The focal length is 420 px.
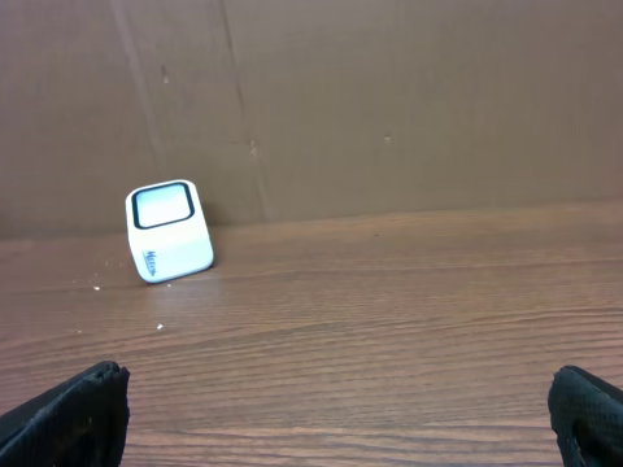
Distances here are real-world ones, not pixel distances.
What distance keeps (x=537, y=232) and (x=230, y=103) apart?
1.446 ft

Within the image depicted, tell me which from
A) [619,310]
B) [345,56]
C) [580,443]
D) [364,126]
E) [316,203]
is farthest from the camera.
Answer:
[316,203]

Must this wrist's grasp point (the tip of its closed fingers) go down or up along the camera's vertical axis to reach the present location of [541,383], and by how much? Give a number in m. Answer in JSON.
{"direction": "down", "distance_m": 0.079}

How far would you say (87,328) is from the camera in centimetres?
46.2

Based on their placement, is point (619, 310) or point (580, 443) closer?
point (580, 443)

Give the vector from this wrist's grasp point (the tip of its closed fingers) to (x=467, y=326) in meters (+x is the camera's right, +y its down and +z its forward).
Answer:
(0.135, 0.050, 0.279)

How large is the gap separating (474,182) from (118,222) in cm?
55.6

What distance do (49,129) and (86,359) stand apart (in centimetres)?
39.7

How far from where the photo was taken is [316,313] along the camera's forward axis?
0.43 metres

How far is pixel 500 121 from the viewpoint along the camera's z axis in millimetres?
540

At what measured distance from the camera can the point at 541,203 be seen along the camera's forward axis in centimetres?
58.0

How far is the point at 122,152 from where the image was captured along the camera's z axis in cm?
64.6

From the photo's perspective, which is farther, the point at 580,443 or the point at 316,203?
the point at 316,203

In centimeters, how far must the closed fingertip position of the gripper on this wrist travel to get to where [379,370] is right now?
26.4

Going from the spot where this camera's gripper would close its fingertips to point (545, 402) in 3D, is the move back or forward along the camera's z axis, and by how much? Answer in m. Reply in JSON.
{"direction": "forward", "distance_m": 0.192}

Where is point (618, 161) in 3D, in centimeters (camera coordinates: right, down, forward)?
(42.2, -9.9, 53.9)

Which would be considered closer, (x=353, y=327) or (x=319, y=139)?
(x=353, y=327)

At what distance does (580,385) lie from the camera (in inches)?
3.12

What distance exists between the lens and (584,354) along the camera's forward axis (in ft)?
1.05

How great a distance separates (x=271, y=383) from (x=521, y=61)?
476mm

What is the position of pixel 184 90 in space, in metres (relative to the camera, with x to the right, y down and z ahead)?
(-0.170, -0.195, 0.588)

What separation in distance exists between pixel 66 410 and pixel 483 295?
396 mm

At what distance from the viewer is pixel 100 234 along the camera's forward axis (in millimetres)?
708

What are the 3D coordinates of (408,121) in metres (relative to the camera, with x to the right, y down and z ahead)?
(0.132, -0.152, 0.559)

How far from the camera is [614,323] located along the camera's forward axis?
34.4 centimetres

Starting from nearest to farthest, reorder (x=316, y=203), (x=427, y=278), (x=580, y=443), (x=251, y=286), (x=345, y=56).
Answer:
(x=580, y=443) → (x=427, y=278) → (x=251, y=286) → (x=345, y=56) → (x=316, y=203)

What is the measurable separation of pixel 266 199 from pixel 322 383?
35.7 centimetres
